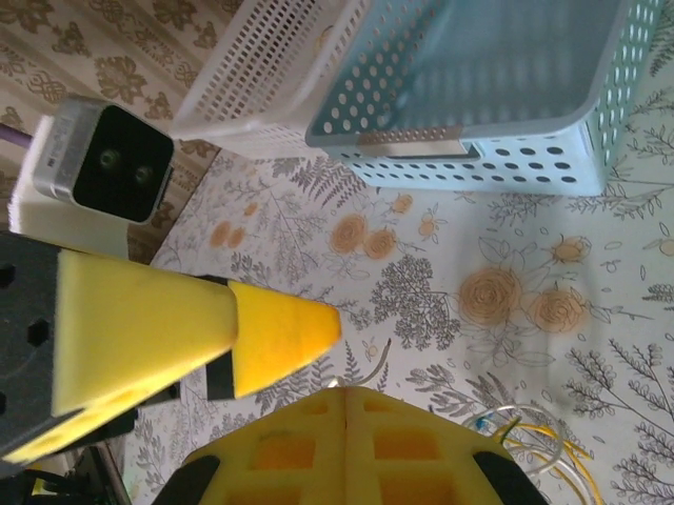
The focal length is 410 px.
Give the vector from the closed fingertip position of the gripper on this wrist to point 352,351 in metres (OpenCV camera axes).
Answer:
(0.008, 0.040, 0.218)

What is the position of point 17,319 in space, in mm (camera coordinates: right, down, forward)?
(-69, 14, 86)

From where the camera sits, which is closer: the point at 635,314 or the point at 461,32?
the point at 635,314

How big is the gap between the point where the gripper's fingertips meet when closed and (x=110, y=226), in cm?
13.5

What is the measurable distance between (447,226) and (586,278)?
103mm

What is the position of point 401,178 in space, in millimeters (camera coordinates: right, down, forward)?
(50, -59, 331)

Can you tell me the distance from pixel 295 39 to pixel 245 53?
8.4 centimetres

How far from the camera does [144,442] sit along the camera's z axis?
0.420m

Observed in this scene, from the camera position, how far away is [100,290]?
8.6cm

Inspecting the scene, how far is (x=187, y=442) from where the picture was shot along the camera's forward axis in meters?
0.378

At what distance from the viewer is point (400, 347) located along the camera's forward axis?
28.7 cm

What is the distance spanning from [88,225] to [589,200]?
27.0 centimetres

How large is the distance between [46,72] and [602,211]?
0.662 m

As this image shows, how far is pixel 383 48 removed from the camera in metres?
0.372

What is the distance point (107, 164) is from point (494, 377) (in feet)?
0.737

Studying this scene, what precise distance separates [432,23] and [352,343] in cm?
32.9

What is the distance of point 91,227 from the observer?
0.165m

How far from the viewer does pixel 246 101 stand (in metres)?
0.548

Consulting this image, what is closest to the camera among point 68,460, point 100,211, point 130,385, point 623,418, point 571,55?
point 130,385

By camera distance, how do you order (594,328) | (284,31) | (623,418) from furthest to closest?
(284,31), (594,328), (623,418)

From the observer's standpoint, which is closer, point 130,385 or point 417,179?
point 130,385

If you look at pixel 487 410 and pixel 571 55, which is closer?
pixel 487 410

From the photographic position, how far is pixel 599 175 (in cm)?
23.1

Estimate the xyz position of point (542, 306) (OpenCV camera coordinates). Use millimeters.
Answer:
(119, 32, 240)

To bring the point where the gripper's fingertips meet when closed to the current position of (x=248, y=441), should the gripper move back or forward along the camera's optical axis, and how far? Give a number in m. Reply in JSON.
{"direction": "back", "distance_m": 0.025}

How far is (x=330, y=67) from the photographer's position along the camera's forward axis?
1.098ft

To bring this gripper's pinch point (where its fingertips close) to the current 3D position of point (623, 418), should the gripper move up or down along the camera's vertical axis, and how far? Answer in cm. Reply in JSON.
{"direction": "down", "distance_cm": 4.4}
